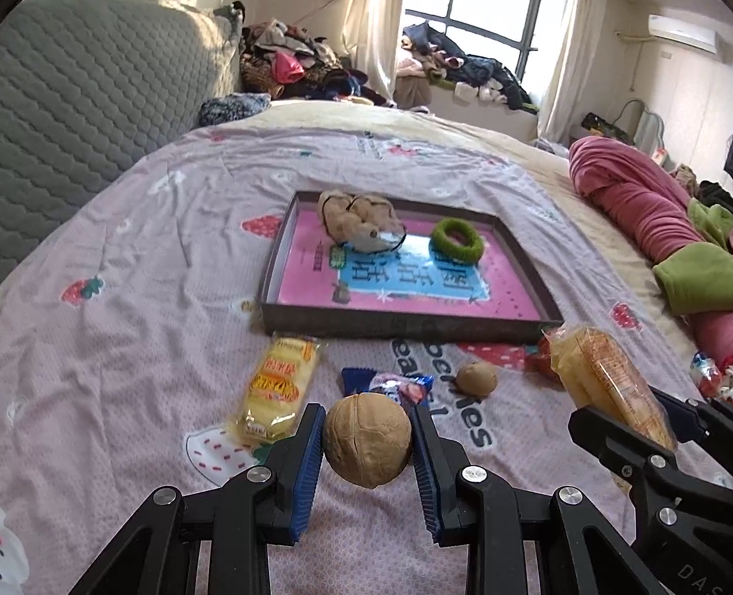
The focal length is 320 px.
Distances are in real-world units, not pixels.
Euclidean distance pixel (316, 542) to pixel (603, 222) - 0.96 m
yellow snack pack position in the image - (279, 384)
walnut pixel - (368, 440)
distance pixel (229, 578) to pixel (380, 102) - 2.35 m
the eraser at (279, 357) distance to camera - not visible
